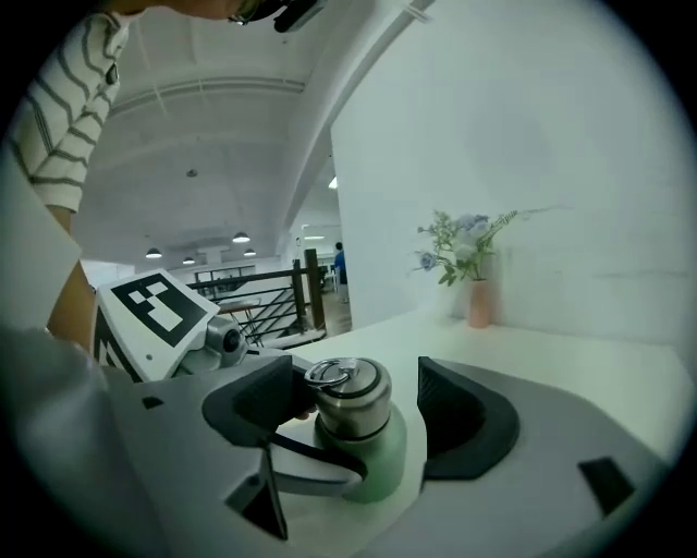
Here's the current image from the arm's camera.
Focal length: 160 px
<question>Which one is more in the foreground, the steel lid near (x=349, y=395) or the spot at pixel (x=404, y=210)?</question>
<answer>The steel lid near (x=349, y=395).</answer>
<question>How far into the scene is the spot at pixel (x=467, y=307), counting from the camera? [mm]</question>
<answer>435 mm.</answer>
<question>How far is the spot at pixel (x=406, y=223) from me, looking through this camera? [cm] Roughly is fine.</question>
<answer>61 cm.</answer>
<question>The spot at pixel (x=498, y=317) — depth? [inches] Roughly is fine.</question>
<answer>14 in.</answer>
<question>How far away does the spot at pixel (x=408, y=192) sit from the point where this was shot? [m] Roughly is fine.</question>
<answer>0.57 m.</answer>
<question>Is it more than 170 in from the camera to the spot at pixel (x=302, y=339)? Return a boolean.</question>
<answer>False</answer>
